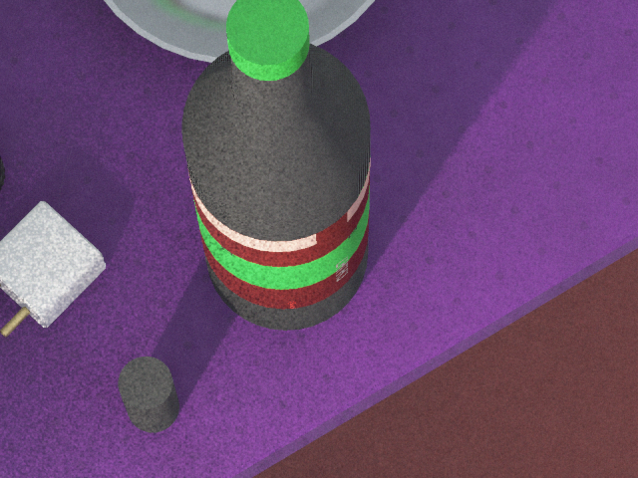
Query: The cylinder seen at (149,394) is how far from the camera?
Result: 121 cm.
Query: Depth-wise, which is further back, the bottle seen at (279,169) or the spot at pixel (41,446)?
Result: The spot at pixel (41,446).
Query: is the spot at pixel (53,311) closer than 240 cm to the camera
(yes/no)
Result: Yes.
